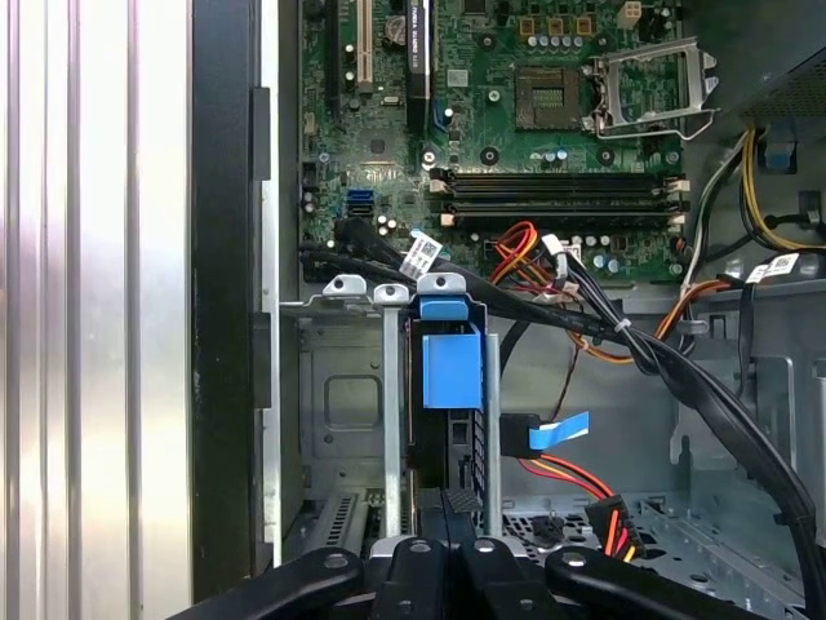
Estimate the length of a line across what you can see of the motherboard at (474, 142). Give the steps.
Physical size ≈ 24.3 cm
Edges: (302, 142), (680, 142)
Size in the image = 680 - 302 = 378 px
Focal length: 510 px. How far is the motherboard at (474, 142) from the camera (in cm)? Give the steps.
Depth = focal length × physical size / size in the image = 510 × 24.3 / 378 = 32.8 cm
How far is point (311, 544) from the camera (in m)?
0.247
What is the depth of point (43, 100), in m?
0.340
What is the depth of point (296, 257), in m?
0.311
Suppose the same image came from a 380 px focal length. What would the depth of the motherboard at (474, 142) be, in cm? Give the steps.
Depth = focal length × physical size / size in the image = 380 × 24.3 / 378 = 24.4 cm
